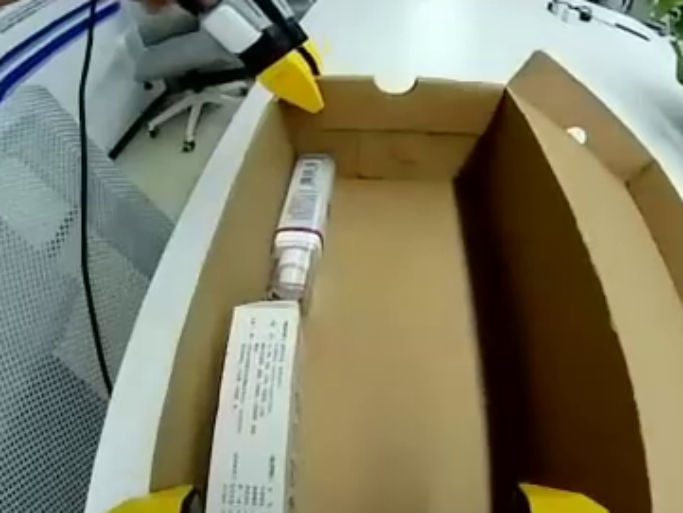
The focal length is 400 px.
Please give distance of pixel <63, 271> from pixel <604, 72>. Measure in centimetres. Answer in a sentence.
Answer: The real-world distance between pixel <63, 271> and pixel <604, 72> is approximately 77.1 centimetres.
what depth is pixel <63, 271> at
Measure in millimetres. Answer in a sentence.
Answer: Measured from the camera, pixel <63, 271> is 218 millimetres away.
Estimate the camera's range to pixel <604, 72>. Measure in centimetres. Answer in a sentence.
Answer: Measured from the camera, pixel <604, 72> is 52.3 centimetres away.
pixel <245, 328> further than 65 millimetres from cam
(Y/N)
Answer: Y
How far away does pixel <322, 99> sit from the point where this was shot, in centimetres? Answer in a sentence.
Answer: Pixel <322, 99> appears at a camera distance of 25.6 centimetres.
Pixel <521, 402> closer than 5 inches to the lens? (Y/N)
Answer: N
